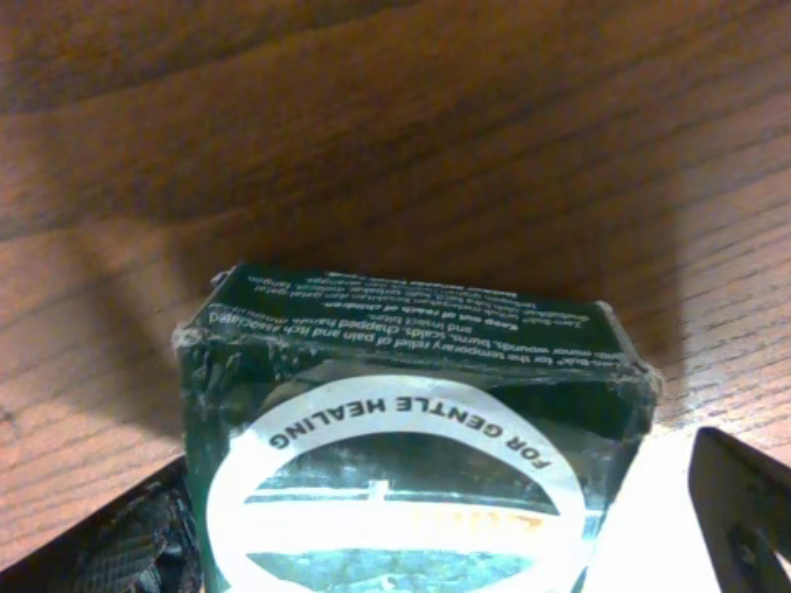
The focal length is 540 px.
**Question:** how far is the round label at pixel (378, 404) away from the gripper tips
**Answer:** 3.4 cm

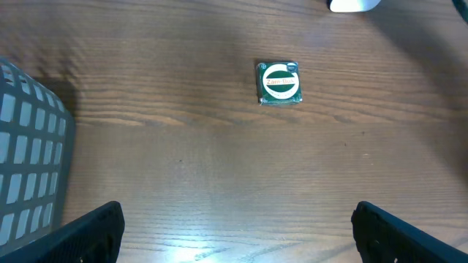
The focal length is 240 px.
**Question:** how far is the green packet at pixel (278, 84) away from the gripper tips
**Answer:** 29.5 cm

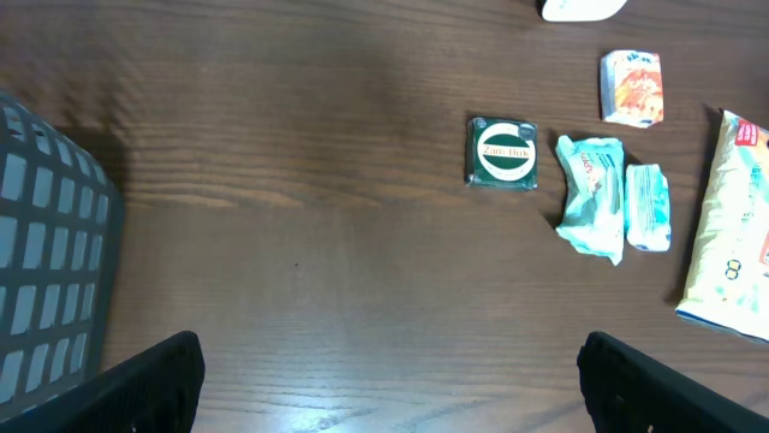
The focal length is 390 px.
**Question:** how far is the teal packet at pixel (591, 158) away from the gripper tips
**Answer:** 34.8 cm

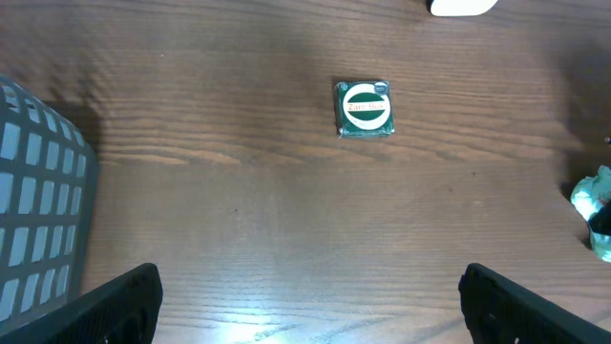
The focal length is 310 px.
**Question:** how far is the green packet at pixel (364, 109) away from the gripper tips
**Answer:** 29.4 cm

